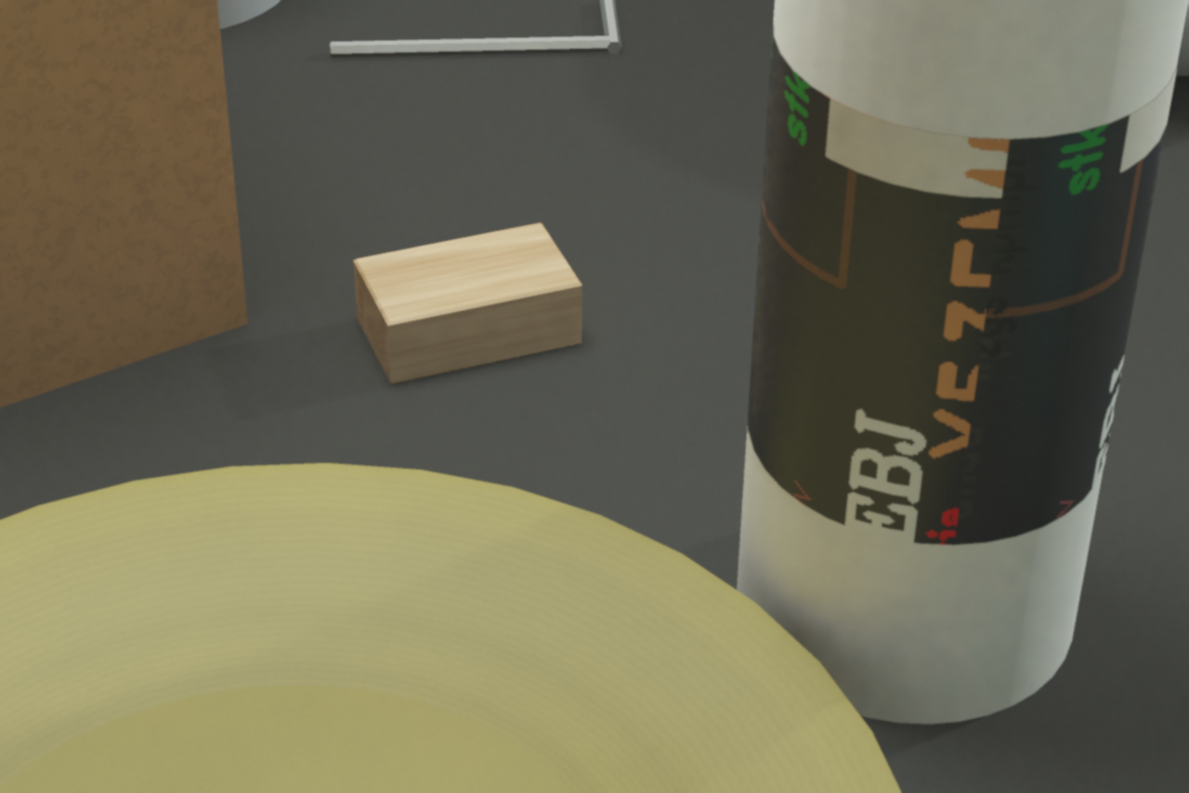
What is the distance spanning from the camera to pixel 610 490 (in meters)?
0.450

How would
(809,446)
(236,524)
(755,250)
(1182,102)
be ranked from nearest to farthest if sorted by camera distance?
(809,446)
(236,524)
(755,250)
(1182,102)

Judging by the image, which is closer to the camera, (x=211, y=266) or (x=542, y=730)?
(x=542, y=730)

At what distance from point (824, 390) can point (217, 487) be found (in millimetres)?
117

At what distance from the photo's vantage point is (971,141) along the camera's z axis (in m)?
0.333

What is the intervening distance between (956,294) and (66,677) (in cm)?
16.2

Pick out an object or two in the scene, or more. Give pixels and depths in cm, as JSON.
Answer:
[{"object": "block", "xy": [467, 302], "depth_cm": 47.2}]

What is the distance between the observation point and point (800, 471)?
38.2 centimetres

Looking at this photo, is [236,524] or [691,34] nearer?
[236,524]

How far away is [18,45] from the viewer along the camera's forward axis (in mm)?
428

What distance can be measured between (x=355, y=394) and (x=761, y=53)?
16.5 cm

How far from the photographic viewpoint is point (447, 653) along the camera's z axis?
0.403 m

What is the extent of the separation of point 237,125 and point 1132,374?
21.4cm

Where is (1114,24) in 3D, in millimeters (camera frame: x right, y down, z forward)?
(71, -51, 325)

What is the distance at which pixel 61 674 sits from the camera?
0.397m

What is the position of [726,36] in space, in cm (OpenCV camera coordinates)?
(3.3, -8.9, 59.1)

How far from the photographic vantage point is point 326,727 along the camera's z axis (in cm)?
39.4

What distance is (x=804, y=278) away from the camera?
0.362 m
